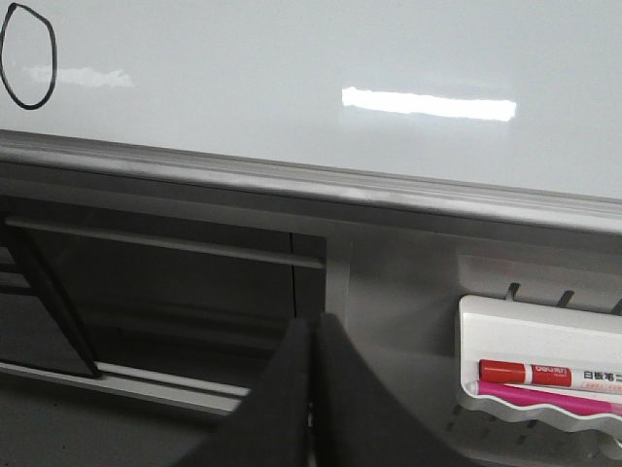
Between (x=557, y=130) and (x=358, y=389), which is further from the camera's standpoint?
(x=557, y=130)

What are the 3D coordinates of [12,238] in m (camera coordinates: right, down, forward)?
(-0.280, 0.014, 0.445)

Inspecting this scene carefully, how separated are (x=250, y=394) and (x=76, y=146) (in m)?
0.282

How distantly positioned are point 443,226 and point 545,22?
0.391ft

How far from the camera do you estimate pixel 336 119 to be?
0.278m

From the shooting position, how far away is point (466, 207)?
0.900 feet

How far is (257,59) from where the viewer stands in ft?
0.907

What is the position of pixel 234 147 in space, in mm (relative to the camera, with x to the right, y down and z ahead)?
(-49, -47, 293)

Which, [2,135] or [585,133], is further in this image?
[2,135]

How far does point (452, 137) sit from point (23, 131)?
274 millimetres

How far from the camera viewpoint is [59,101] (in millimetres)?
307

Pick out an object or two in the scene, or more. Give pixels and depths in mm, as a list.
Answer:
- white tray [539, 374]: 349 mm

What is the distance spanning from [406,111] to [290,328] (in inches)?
7.66

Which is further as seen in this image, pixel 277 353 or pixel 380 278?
pixel 380 278

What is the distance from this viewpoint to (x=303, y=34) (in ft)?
0.879

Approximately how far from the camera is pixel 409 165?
0.910ft

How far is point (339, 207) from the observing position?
291 mm

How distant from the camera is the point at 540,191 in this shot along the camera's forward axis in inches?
10.63
